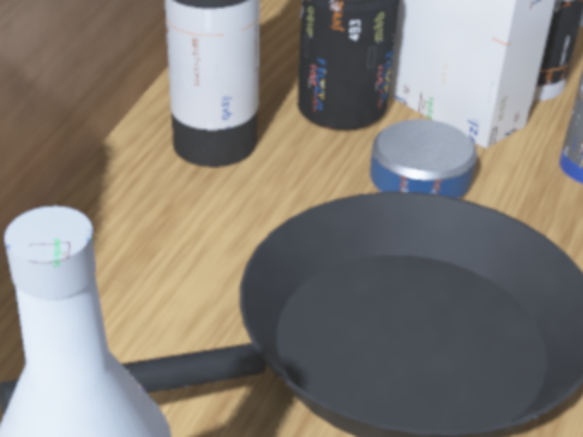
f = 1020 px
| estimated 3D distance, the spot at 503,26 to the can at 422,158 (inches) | 5 |
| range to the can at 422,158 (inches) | 33 |
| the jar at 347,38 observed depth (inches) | 35 |
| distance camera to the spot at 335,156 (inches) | 36 |
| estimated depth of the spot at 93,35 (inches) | 34 |
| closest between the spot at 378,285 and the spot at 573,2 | spot at 378,285 |
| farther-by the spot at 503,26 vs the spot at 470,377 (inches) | 6 |
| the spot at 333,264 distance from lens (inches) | 31 |
